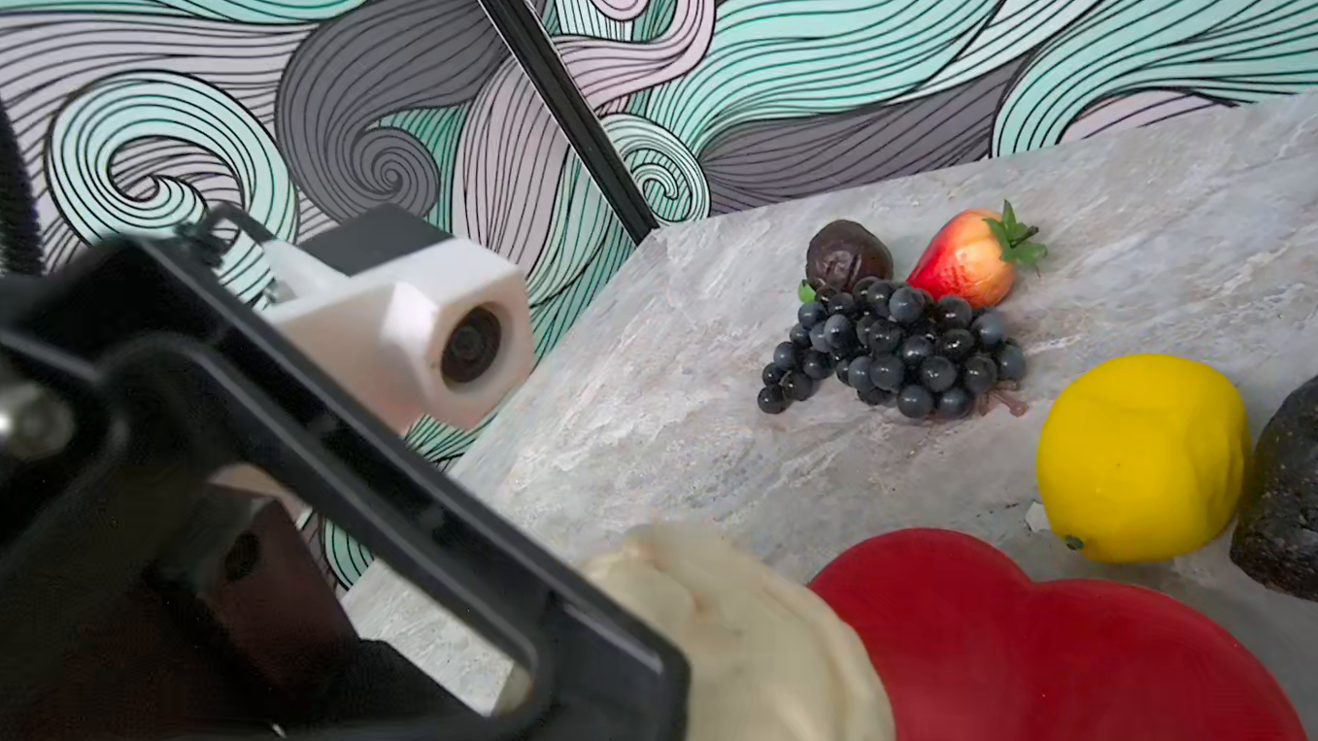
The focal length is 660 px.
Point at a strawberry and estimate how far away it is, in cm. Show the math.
Location: (980, 247)
Edges: (943, 228), (1008, 292)
Size in pixels = √((1008 − 943)² + (292 − 228)²) = 91 px
True size ≈ 5.1 cm
Distance from the camera = focal length × true size / size in pixels = 660 × 5.1 / 91 = 37.0 cm
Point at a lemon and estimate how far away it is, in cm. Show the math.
Location: (1142, 449)
Edges: (1143, 354), (1143, 560)
Size in pixels = 560 − 354 = 206 px
True size ≈ 7.4 cm
Distance from the camera = focal length × true size / size in pixels = 660 × 7.4 / 206 = 23.7 cm
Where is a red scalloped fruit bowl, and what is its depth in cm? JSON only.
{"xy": [1097, 724], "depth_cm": 21.7}
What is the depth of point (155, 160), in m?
0.549
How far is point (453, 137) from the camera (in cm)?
71.3
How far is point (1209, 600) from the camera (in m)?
0.243
